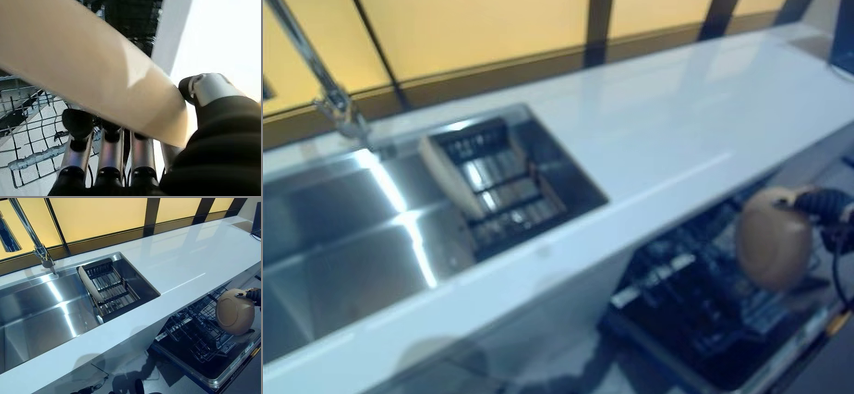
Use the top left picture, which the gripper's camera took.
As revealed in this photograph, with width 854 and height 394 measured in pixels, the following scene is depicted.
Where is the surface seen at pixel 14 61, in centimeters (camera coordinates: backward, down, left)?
(-5.6, -1.2, 4.0)

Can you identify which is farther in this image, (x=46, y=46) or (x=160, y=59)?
(x=160, y=59)

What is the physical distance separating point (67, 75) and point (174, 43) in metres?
0.17

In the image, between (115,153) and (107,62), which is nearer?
(107,62)

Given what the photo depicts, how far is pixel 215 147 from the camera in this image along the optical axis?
53 mm

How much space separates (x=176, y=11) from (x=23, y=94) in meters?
0.39

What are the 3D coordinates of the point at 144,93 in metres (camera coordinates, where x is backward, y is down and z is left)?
(-0.079, -0.002, -0.007)

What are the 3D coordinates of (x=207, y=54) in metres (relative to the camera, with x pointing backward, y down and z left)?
(-0.247, -0.062, -0.109)

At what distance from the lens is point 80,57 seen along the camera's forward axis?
64mm

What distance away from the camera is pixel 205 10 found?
7.32 inches

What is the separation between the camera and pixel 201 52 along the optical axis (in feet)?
0.76

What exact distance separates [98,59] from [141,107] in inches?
1.15

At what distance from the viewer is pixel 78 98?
0.07m

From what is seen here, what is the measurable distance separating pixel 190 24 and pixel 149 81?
0.457ft

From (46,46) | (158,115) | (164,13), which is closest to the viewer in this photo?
(46,46)

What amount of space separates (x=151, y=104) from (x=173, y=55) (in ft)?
0.47

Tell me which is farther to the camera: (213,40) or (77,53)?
(213,40)

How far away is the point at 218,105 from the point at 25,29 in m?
0.07

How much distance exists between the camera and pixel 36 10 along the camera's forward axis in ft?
0.19

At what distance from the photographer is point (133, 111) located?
0.08m

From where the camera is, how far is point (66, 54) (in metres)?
0.06

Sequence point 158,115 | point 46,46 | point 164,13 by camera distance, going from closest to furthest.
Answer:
point 46,46 < point 158,115 < point 164,13

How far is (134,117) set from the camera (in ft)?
0.26
